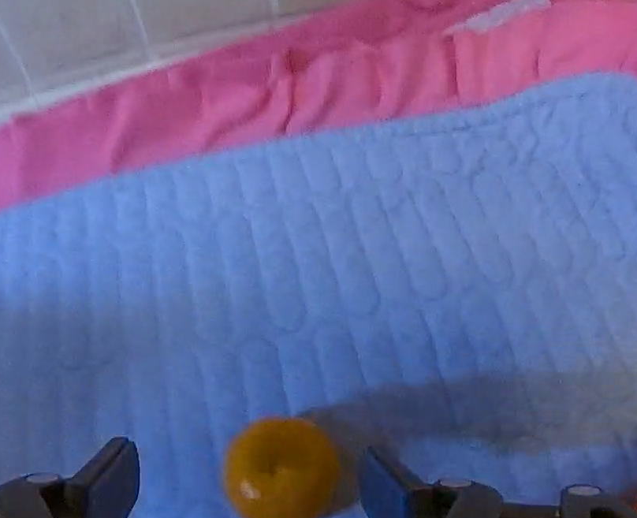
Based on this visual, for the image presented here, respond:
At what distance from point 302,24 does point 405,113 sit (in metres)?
0.07

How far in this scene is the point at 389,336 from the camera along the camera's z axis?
0.768 feet

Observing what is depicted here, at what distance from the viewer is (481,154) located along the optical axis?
283 millimetres

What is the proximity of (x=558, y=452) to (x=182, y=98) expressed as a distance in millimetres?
243

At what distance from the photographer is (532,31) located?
11.49 inches

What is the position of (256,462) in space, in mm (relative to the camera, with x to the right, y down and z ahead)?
(-20, 66, 185)

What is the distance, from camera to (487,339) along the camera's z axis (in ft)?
0.76

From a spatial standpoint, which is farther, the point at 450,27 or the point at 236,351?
the point at 450,27

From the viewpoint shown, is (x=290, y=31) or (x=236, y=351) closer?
(x=236, y=351)

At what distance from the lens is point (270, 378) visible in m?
0.23

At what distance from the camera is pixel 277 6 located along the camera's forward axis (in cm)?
31.0

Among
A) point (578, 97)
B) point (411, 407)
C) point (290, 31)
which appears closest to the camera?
point (411, 407)

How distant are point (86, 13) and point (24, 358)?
18.6 centimetres

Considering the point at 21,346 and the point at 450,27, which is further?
the point at 450,27

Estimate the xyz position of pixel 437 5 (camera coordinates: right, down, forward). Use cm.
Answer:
(6.9, -14.2, 30.6)

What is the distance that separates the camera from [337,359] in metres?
0.23

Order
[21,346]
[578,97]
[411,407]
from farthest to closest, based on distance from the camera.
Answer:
[578,97], [21,346], [411,407]

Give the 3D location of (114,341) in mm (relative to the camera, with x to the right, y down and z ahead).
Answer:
(-86, 35, 240)

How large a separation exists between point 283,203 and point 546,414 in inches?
5.84

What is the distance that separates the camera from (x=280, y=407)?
220 millimetres

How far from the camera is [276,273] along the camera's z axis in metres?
0.25

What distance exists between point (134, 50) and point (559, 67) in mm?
232

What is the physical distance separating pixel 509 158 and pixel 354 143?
78mm
